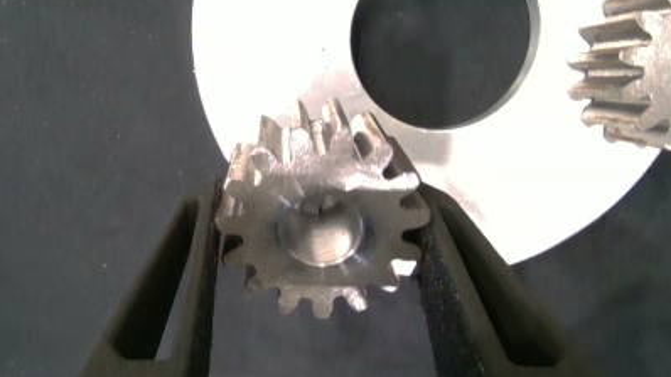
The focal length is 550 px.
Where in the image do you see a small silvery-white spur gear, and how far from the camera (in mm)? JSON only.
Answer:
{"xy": [319, 233], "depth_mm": 110}

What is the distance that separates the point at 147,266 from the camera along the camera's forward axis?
88 mm

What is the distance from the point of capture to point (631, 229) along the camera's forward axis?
17.9cm

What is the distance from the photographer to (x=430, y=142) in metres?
0.161

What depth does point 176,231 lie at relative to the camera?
0.320 feet

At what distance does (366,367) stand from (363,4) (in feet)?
0.377

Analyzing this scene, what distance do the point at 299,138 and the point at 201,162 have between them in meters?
0.069

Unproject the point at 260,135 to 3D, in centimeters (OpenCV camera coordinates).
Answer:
(-1.5, -1.1, 11.0)

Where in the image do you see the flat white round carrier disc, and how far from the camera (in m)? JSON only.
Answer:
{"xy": [268, 14], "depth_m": 0.151}

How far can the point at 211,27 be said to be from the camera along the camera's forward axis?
0.151m

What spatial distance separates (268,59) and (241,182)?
0.199 feet

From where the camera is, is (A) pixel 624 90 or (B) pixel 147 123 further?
(B) pixel 147 123

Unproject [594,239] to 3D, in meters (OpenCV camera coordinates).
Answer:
(0.079, 0.016, 0.178)

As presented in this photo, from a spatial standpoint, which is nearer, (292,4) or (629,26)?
(629,26)

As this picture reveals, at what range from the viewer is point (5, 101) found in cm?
15.7

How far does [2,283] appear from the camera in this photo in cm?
16.8

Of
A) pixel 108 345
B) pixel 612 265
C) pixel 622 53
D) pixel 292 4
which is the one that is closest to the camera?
pixel 108 345

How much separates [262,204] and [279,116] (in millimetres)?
57

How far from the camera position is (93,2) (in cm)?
15.3
